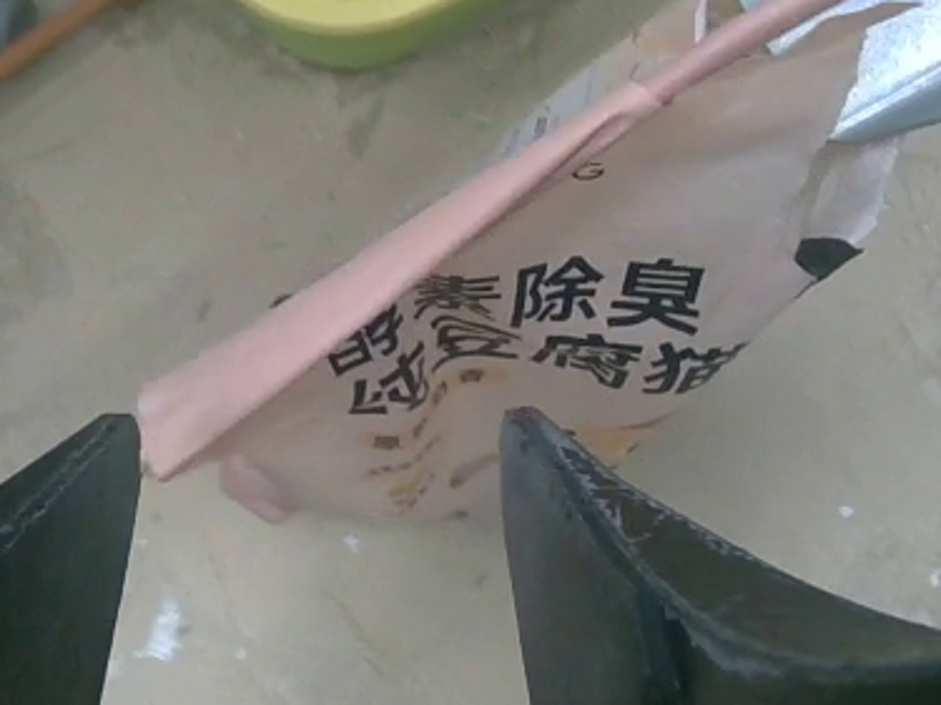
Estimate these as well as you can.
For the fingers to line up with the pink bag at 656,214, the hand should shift 74 mm right.
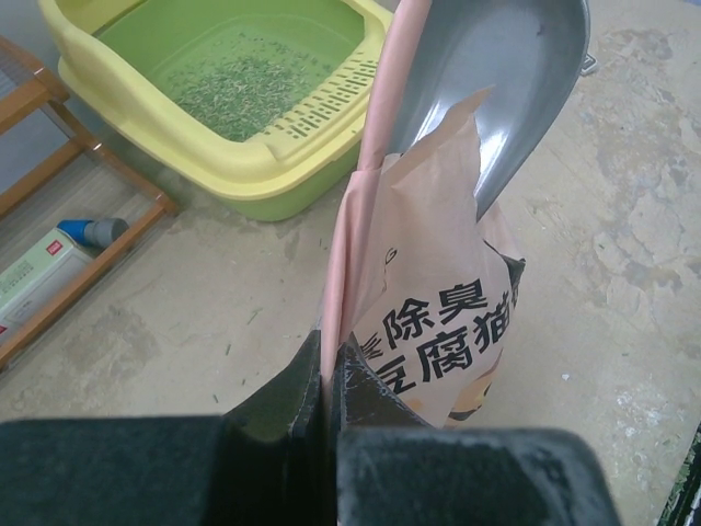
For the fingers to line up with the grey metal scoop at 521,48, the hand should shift 85 mm right.
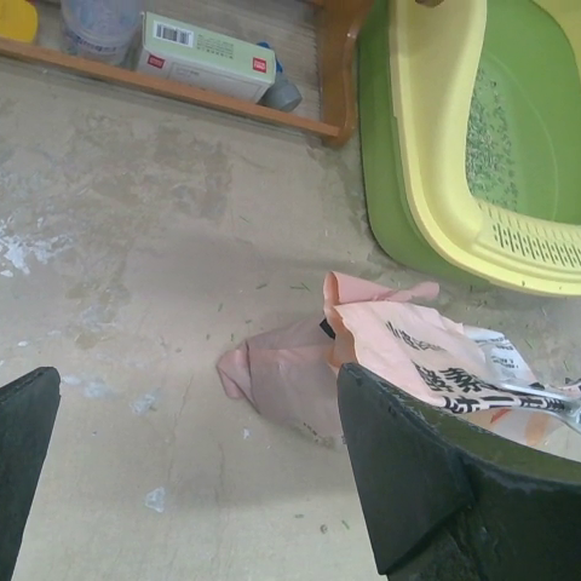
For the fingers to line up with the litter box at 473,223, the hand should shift 211 mm right.
